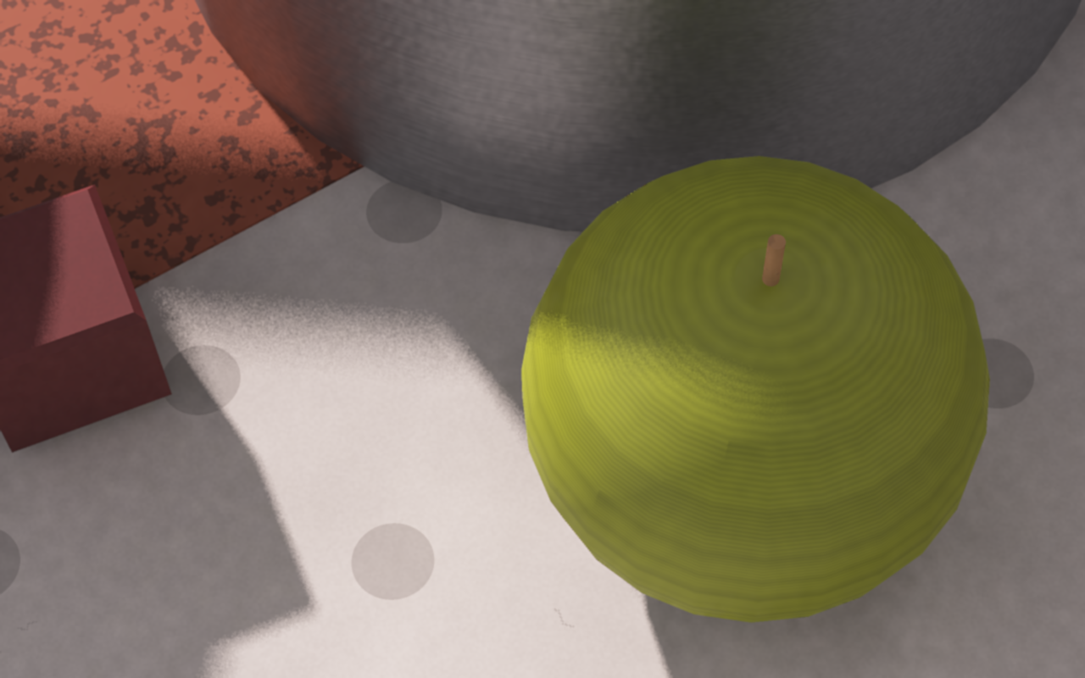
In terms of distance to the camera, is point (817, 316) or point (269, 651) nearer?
point (817, 316)

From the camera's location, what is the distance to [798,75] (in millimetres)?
353

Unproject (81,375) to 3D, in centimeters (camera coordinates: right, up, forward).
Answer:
(-7.7, -0.6, 35.8)

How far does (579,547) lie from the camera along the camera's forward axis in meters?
0.36

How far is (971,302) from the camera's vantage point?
1.082 ft

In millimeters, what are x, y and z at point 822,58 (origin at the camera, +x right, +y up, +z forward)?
(46, 46, 350)

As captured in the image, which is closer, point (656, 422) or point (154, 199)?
point (656, 422)

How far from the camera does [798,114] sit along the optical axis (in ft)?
1.19

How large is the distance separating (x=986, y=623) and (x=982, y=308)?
0.06 meters

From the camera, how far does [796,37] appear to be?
1.123 ft

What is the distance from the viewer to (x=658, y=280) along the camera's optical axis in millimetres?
313

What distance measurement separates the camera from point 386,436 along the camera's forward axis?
37.3 cm

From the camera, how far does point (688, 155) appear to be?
0.37 meters

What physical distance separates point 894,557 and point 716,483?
0.03m

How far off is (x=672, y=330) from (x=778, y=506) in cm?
2.9

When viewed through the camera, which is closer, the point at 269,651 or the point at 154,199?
the point at 269,651

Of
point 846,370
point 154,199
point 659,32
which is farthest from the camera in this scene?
point 154,199

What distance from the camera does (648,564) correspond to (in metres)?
0.32

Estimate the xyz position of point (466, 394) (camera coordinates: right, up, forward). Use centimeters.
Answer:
(-1.3, -1.0, 37.7)

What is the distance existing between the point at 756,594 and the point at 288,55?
135 mm

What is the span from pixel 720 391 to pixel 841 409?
0.68 inches

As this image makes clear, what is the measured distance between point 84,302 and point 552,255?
0.285 feet

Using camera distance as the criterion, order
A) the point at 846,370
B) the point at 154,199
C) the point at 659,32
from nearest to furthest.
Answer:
1. the point at 846,370
2. the point at 659,32
3. the point at 154,199
